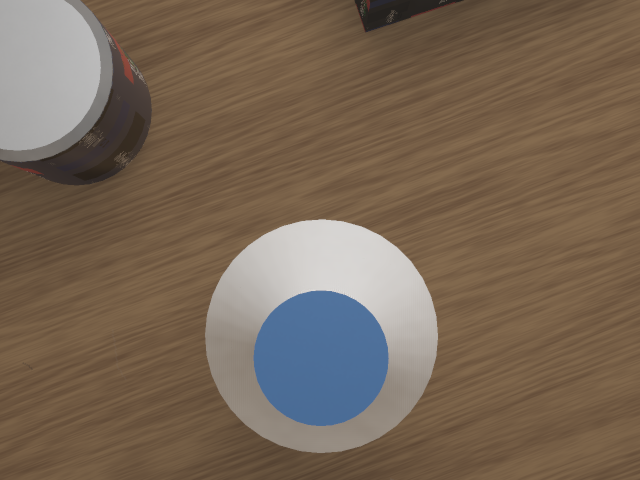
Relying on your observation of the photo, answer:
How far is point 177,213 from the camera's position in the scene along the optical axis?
21.55 inches

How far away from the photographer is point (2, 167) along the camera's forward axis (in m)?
0.549

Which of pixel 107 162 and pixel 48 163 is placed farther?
pixel 107 162

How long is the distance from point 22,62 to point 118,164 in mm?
97

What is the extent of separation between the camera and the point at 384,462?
542mm

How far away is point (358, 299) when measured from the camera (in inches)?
12.16

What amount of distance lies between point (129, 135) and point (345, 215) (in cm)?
11.4

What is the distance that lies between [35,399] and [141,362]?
55 mm

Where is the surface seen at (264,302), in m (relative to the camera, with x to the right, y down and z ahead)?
(-0.016, 0.018, 0.318)

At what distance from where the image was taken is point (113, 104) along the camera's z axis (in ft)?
1.493

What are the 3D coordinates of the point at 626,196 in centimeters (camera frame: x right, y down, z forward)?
(15.2, -2.2, 54.7)

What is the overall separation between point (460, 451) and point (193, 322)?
146 millimetres

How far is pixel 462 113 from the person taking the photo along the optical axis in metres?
0.549

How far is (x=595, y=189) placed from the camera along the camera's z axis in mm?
547

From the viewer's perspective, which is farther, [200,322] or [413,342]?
[200,322]

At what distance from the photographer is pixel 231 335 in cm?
33.5

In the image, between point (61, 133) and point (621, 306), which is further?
point (621, 306)
